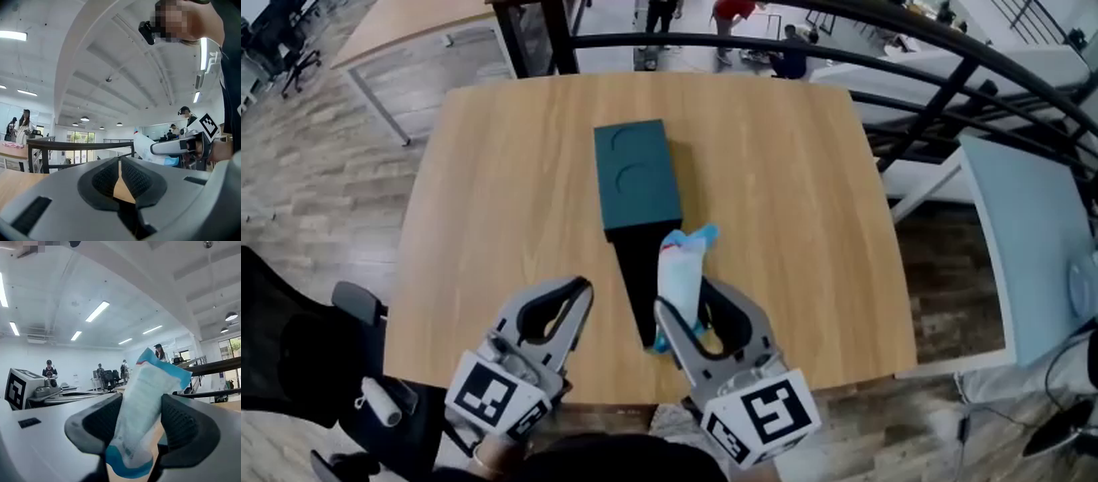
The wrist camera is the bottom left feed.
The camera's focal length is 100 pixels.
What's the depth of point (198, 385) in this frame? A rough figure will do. 2.3 metres
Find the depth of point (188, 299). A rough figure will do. 3.2 metres
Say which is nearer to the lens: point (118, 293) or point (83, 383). point (118, 293)
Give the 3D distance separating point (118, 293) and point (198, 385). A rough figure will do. 4.2 metres
